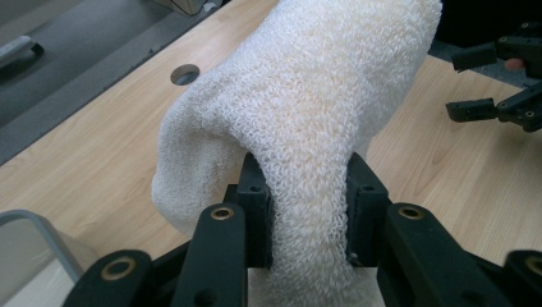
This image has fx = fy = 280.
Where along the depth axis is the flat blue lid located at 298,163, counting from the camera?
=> This image doesn't seem to have a flat blue lid in it.
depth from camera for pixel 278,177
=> ~8 centimetres.
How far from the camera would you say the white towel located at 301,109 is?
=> ~9 centimetres.
